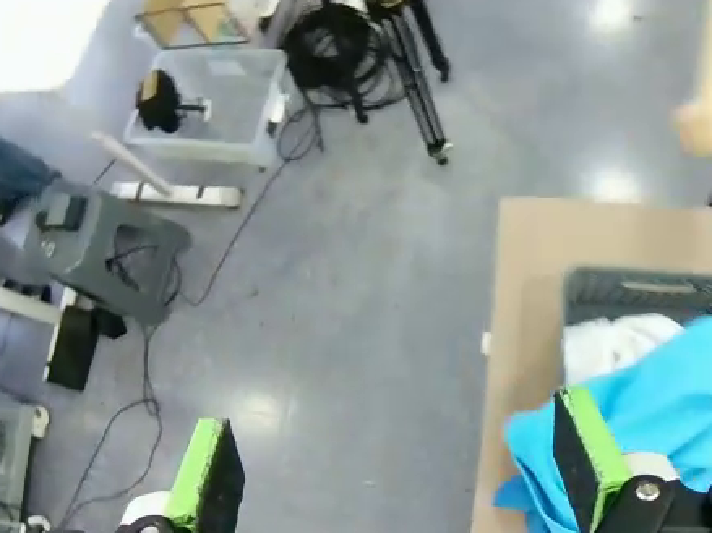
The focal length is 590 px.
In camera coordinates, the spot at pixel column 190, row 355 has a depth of 1.75 meters.
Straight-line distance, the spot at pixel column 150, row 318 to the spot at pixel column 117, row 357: 0.21 meters.
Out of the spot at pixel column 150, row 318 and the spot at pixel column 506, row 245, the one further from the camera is the spot at pixel column 150, row 318.
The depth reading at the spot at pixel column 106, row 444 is 1.74 meters.
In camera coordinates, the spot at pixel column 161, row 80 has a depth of 1.83 meters.
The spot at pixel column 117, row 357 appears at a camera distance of 1.82 meters.
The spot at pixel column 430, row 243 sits 1.66 meters from the camera.
